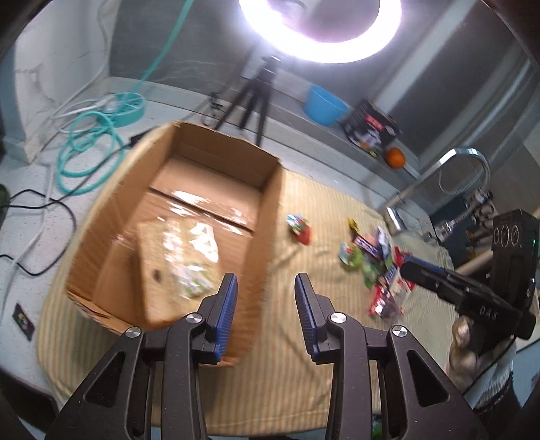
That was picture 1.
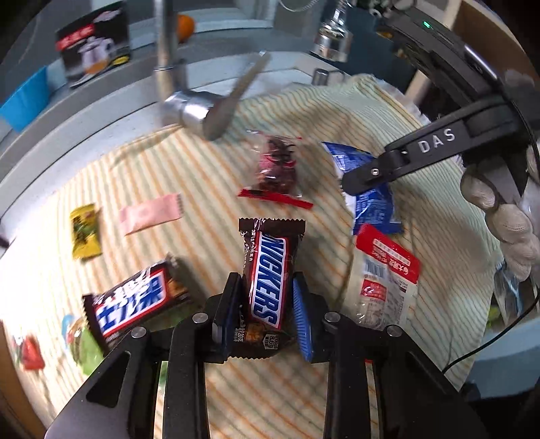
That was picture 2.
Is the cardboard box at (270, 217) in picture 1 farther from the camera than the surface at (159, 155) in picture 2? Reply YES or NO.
YES.
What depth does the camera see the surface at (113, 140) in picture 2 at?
8.6 inches.
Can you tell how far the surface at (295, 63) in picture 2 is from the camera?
14.8 inches.
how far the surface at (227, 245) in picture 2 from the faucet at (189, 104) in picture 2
5.1 inches.
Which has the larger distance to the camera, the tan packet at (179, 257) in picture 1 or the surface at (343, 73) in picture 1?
The surface at (343, 73) in picture 1.
